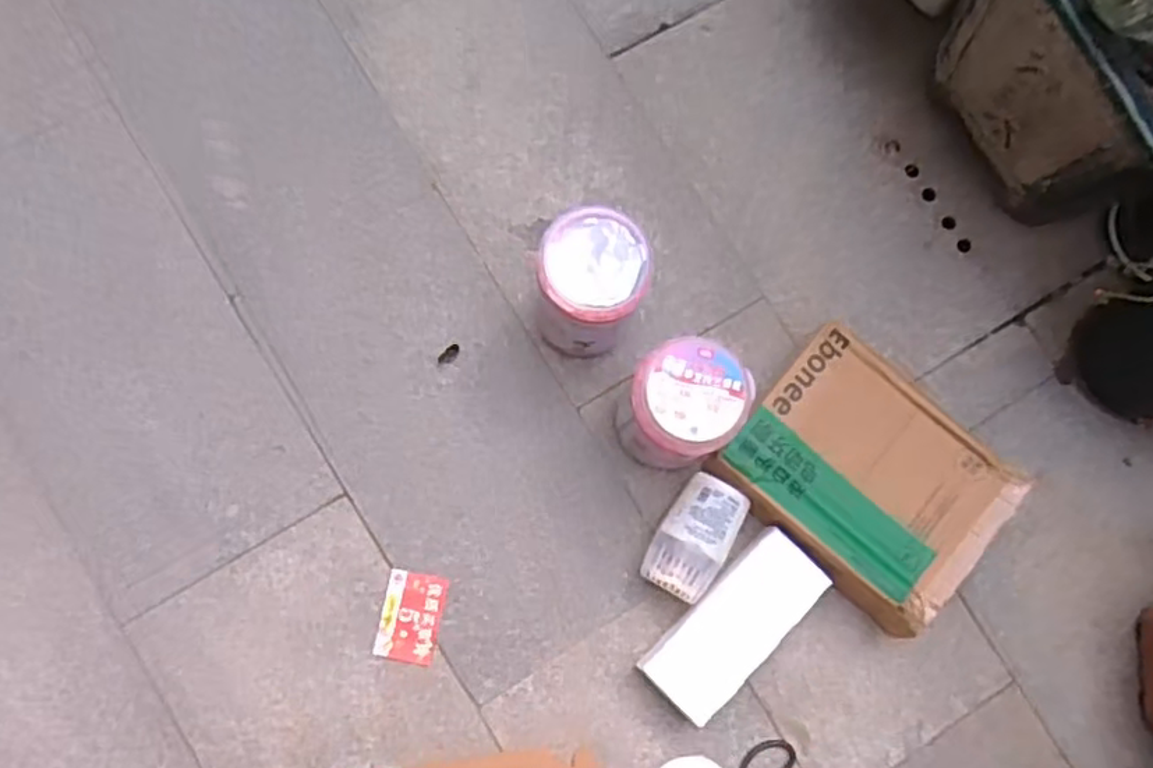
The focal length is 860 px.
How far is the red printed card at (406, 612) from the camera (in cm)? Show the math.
Edges: (421, 573), (401, 663)
Actual size ≈ 11.2 cm
Apparent size = √((421 - 401)² + (663 - 573)²) = 92 px
Depth = focal length × actual size / apparent size = 860 × 11.2 / 92 = 104.7 cm
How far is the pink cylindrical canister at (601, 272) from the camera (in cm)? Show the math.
Edges: (593, 205), (593, 357)
Actual size ≈ 18.3 cm
Apparent size = 357 - 205 = 152 px
Depth = focal length × actual size / apparent size = 860 × 18.3 / 152 = 103.5 cm
